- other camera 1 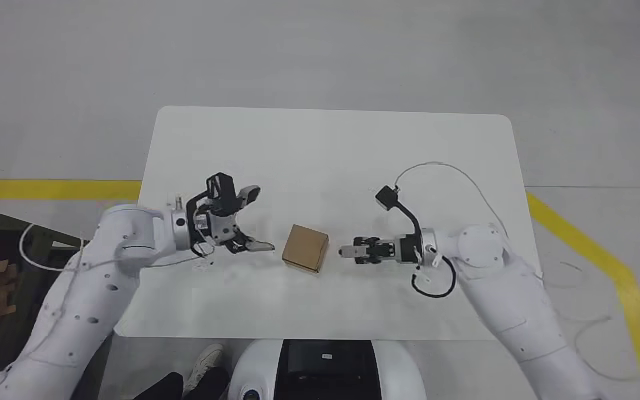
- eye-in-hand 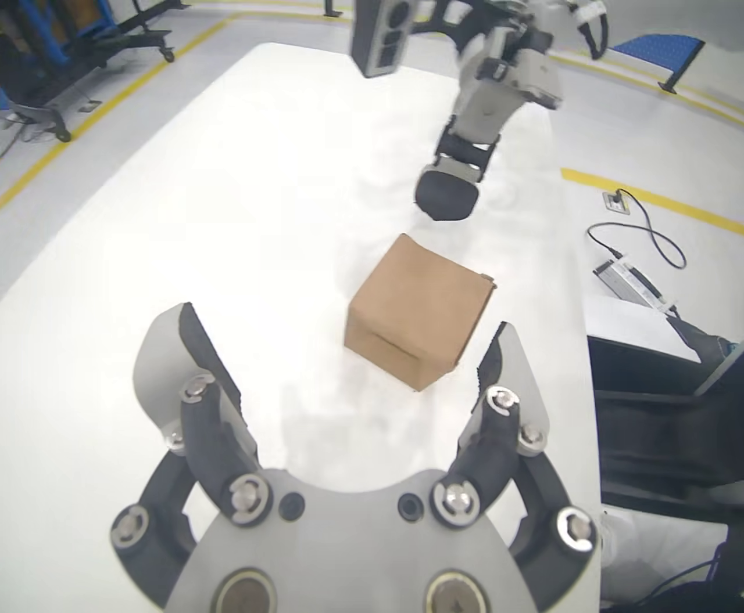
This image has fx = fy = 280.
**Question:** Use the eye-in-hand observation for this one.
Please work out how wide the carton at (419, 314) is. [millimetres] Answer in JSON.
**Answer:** {"result_mm": 84}

